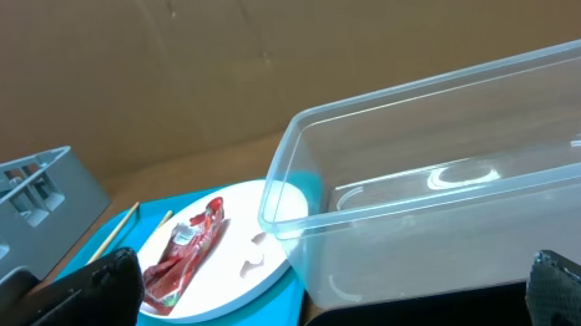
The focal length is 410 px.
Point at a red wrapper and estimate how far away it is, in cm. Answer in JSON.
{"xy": [168, 275], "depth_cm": 38.1}
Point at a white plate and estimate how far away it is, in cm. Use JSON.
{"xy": [221, 290], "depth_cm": 36.0}
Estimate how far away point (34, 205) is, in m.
0.503
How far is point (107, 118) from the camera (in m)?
0.661
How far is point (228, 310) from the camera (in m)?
0.330
